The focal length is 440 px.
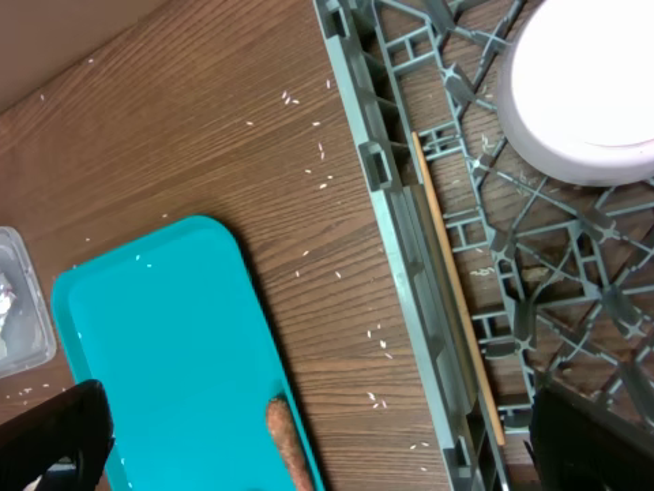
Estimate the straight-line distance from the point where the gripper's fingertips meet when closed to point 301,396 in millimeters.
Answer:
346

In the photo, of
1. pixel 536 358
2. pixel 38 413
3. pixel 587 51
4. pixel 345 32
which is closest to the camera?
pixel 38 413

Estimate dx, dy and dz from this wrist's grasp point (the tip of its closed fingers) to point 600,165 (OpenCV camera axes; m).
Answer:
(0.138, -0.074, 0.126)

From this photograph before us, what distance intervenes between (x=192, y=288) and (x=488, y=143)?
12.35 inches

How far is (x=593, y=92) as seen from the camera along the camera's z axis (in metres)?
0.214

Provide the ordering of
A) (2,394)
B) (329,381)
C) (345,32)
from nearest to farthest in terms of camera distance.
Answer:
(345,32) < (329,381) < (2,394)

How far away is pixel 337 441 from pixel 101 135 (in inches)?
16.19

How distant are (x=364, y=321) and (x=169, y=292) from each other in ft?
0.722

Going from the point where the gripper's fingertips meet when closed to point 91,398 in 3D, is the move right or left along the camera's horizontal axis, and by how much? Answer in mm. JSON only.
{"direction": "left", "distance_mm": 45}

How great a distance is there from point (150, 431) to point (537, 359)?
431 millimetres

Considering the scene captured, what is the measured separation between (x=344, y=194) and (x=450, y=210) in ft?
0.297

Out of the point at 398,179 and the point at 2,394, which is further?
the point at 2,394

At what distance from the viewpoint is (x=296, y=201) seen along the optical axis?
398 millimetres

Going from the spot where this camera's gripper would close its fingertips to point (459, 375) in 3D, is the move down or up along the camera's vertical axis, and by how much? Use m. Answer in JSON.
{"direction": "down", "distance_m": 0.054}

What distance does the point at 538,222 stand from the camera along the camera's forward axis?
313 mm

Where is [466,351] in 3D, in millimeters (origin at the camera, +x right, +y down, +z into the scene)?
(102, 77, 325)

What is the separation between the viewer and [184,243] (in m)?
0.453

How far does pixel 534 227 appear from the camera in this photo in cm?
31.4

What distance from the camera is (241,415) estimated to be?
1.488 feet

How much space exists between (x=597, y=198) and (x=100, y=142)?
48.6cm

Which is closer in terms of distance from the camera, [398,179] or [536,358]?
[398,179]

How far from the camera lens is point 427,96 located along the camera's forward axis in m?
0.334

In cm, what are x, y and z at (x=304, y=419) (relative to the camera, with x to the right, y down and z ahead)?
(-2.2, 16.7, 42.6)

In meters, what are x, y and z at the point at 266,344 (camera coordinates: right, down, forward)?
(-0.059, 0.096, 0.429)

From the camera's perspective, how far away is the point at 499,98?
0.253 meters

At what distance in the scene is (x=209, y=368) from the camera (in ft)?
1.522
